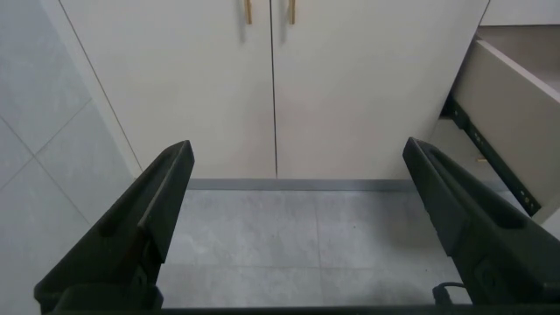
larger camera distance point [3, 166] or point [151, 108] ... point [151, 108]
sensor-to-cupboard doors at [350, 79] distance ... 65.4 cm
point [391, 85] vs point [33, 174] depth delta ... 12.6 cm
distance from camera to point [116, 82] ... 66.9 cm
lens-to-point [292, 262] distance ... 81.3 cm
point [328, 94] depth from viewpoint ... 68.3 cm
